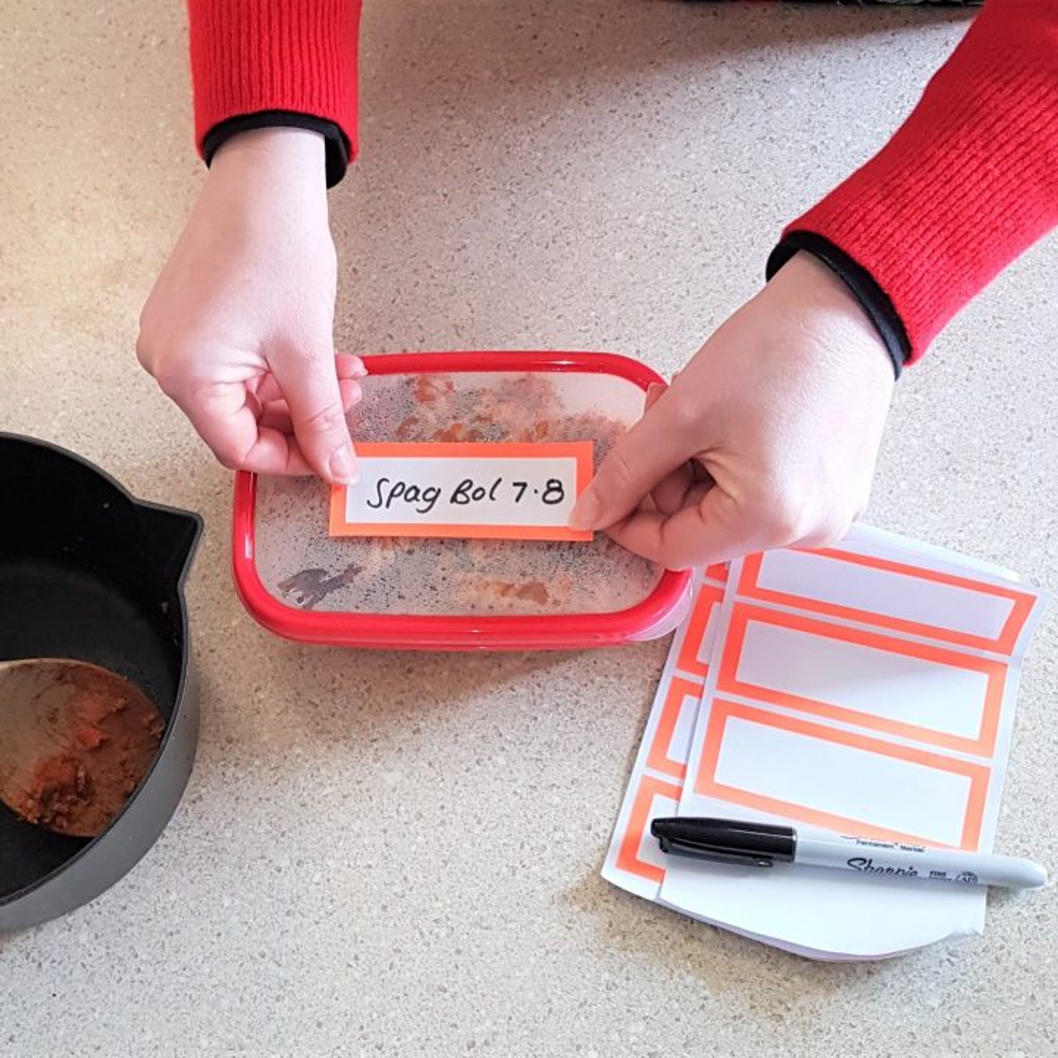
<question>Tell me the distance from the viewpoint to the sheet of blank label at column 833, row 736. In mm, please.</question>
<answer>544 mm</answer>
<question>Measure the straight-line distance from the black cuff at column 287, row 121 to the spot at pixel column 378, row 194. In mm, please.</question>
<answer>146 mm</answer>
<question>Report the depth value at the black cuff at column 287, row 121. In mm, please.</question>
<answer>497 mm</answer>
<question>What's the camera's distance to the plastic food container at column 459, row 569? In mm, please.</question>
<answer>532 mm</answer>
